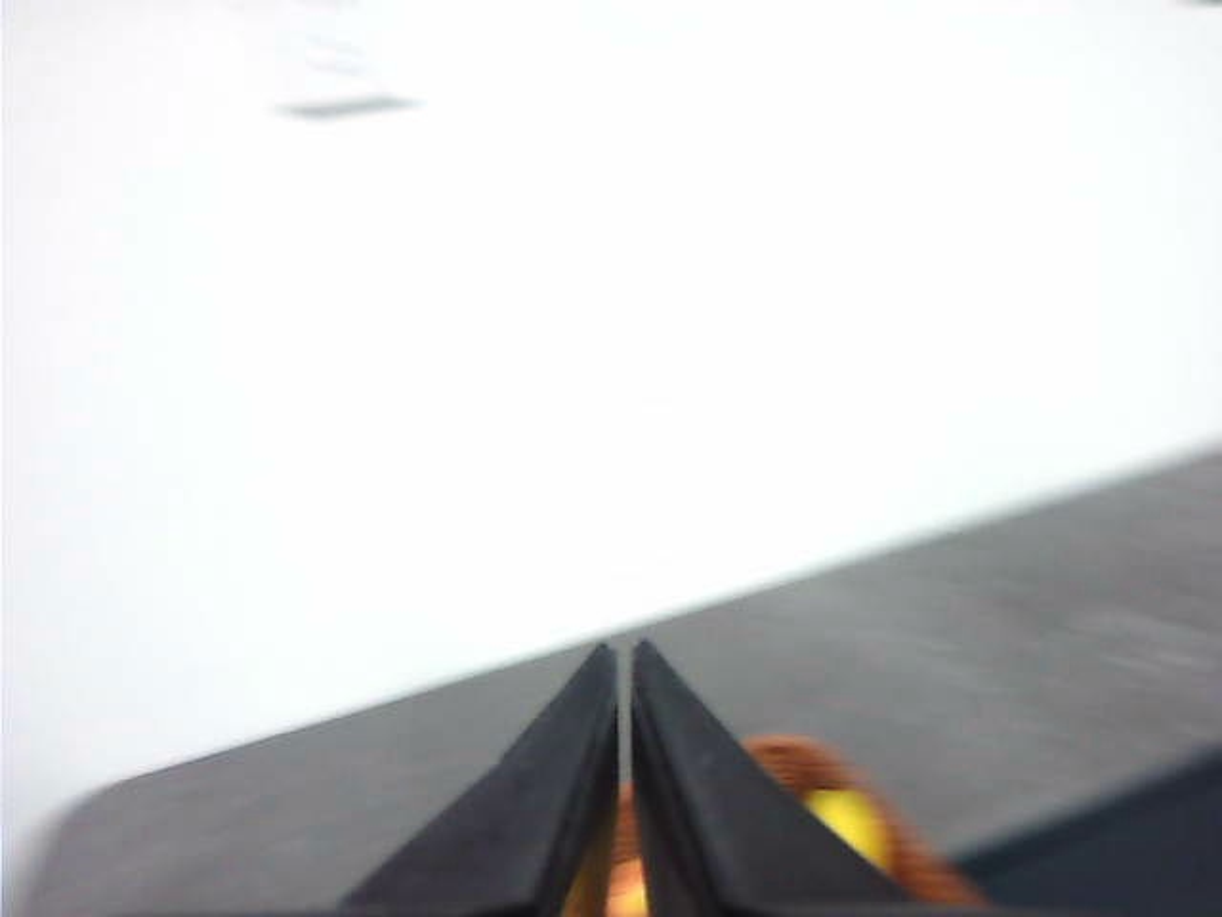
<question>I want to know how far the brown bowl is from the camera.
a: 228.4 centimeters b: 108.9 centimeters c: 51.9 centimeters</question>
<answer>c: 51.9 centimeters</answer>
